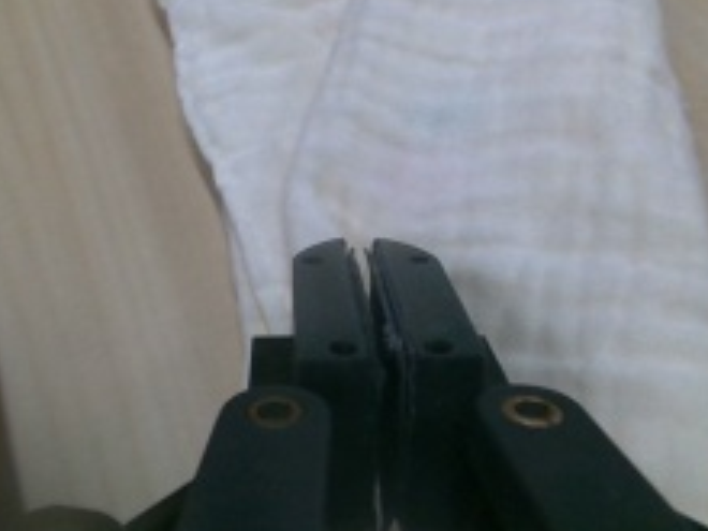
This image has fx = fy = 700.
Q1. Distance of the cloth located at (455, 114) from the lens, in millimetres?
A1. ~138 mm.

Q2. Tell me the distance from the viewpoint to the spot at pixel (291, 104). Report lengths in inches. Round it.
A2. ~6 in.

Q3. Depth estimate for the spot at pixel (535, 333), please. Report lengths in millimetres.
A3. ~97 mm.

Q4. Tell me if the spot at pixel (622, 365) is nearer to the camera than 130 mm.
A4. Yes.

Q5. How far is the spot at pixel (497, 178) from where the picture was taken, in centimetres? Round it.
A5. ~11 cm.

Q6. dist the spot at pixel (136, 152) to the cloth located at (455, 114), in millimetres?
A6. ~66 mm.

